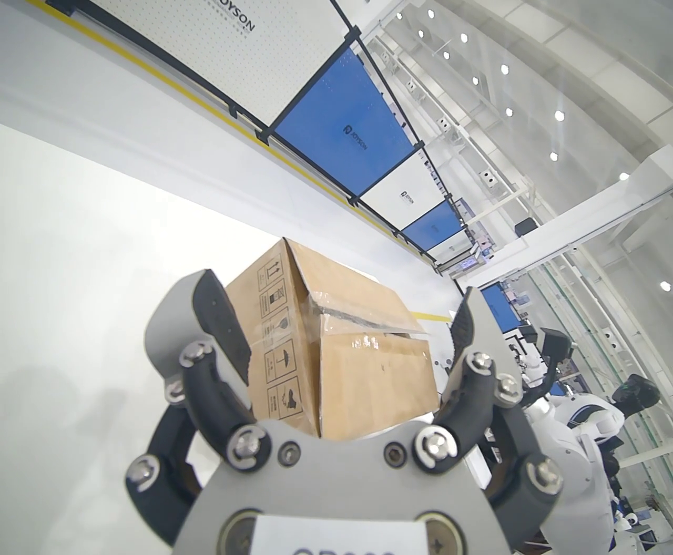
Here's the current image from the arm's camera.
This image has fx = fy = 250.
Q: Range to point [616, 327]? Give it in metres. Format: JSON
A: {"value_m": 7.00}
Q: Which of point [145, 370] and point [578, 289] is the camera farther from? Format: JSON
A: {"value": "point [578, 289]"}
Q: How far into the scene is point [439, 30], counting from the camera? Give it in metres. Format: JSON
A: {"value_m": 6.48}
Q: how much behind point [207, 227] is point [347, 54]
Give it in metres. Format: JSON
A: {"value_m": 1.53}
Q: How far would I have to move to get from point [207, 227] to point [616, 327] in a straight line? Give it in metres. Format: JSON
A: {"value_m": 10.91}
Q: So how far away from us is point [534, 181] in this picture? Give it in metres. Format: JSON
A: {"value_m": 7.16}
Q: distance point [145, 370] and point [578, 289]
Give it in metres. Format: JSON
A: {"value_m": 10.23}
